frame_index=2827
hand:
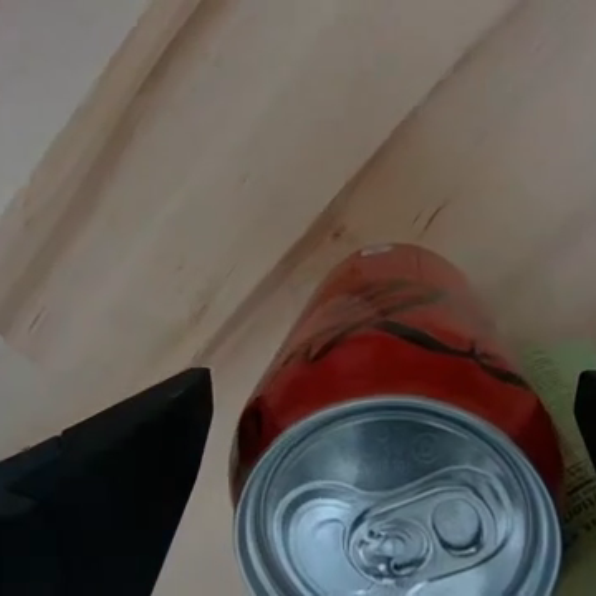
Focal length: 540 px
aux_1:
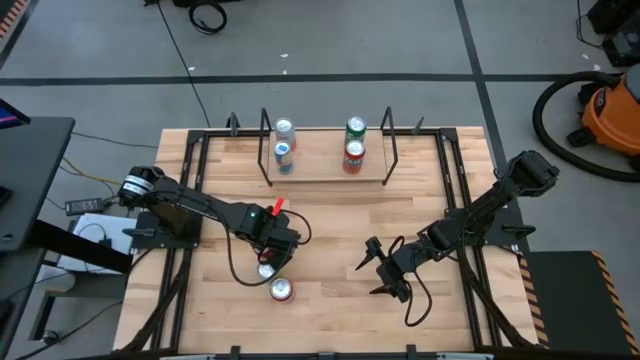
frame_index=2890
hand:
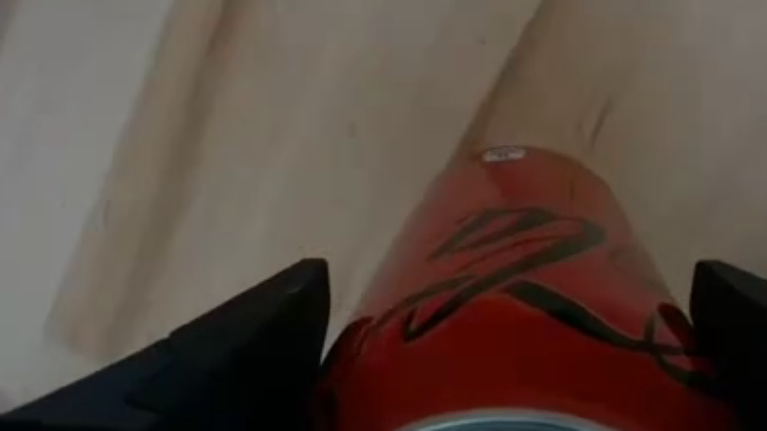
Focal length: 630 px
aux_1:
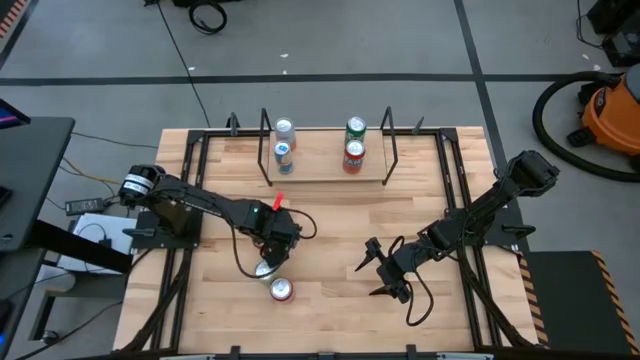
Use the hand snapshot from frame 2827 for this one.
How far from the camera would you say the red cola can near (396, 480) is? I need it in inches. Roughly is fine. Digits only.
3
